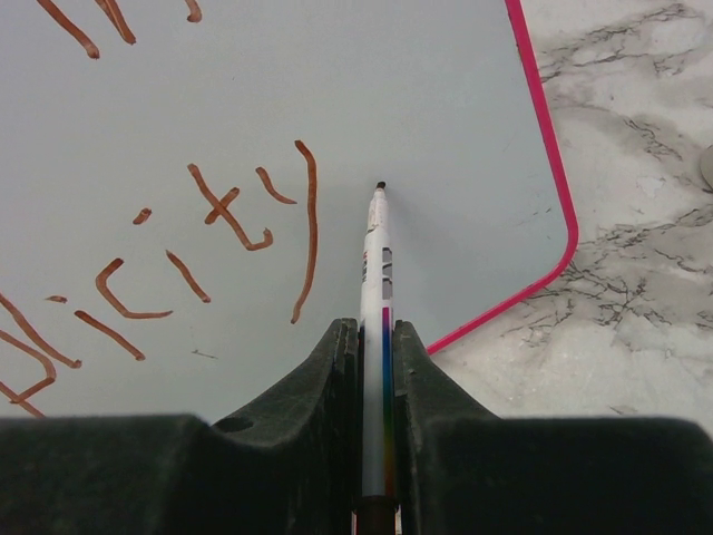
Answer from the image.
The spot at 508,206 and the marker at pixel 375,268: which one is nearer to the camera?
the marker at pixel 375,268
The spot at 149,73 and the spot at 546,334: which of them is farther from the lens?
the spot at 546,334
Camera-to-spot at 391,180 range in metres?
0.195 m
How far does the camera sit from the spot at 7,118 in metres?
0.157 m
